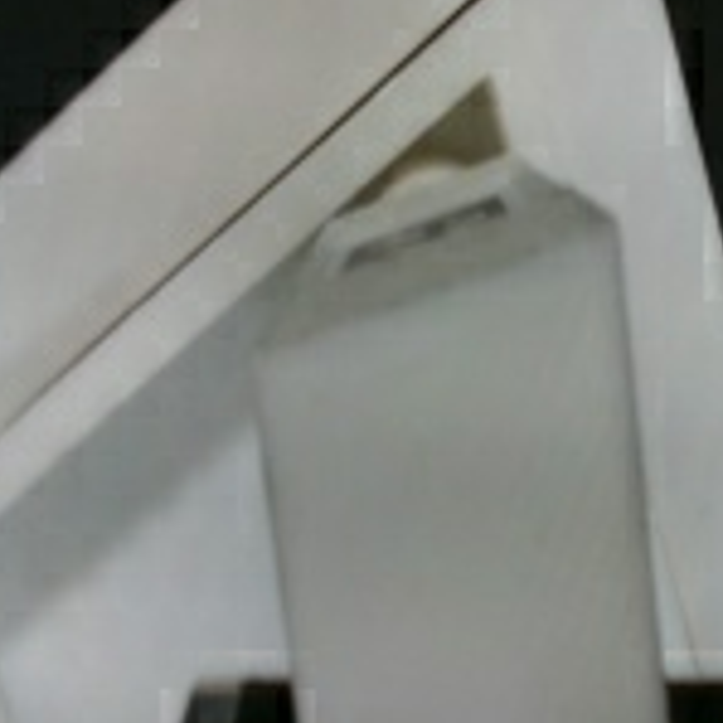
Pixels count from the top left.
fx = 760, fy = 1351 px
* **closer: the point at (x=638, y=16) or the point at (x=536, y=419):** the point at (x=536, y=419)
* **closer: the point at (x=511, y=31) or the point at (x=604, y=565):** the point at (x=604, y=565)
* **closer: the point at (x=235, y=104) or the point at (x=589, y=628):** the point at (x=589, y=628)
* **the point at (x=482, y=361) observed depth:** 2.4 inches
